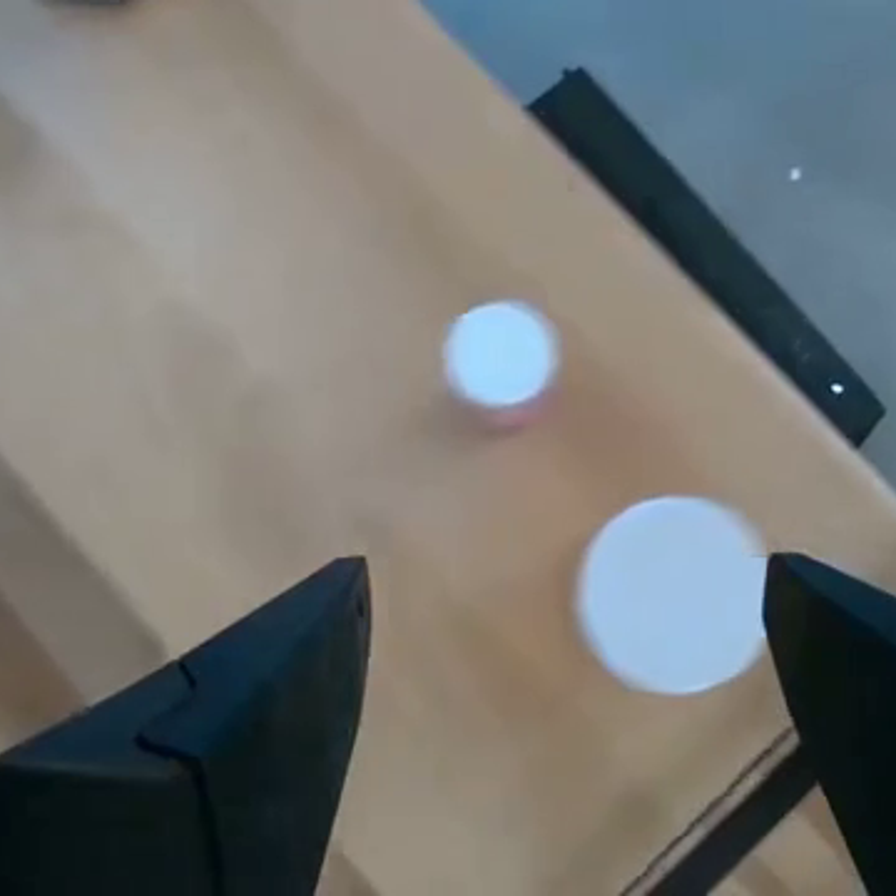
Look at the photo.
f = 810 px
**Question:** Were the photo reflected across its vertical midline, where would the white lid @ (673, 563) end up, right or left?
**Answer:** left

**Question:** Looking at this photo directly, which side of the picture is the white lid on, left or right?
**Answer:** right

